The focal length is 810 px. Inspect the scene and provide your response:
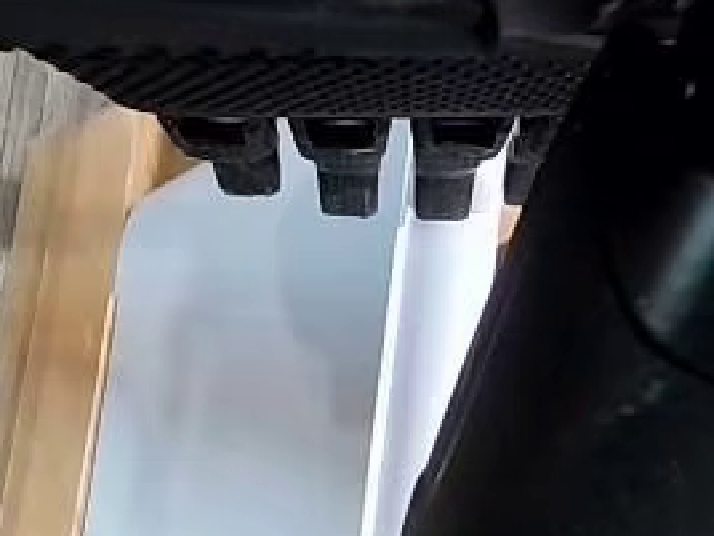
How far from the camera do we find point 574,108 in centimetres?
6.1

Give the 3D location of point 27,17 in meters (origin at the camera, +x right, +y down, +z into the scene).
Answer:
(-0.026, -0.020, 0.067)

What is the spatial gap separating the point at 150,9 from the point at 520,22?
29 millimetres

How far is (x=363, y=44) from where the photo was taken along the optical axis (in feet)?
0.226

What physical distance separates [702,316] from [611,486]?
0.015 meters

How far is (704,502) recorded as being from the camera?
56 millimetres

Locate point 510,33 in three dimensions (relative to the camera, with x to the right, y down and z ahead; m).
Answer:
(0.012, -0.019, 0.063)

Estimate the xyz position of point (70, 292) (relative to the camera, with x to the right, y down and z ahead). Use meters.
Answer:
(-0.185, 0.016, 0.547)

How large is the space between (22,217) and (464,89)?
1.867 ft

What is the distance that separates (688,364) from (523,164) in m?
0.101

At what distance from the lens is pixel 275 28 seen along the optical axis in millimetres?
66

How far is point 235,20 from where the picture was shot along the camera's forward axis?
2.57 inches

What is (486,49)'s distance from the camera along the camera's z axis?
0.220 ft

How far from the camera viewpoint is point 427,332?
23.2 centimetres

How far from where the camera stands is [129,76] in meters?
0.093

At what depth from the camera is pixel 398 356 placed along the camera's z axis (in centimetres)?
23.5

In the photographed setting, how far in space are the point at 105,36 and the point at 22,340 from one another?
0.570 meters

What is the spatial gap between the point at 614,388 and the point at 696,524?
1.2 cm
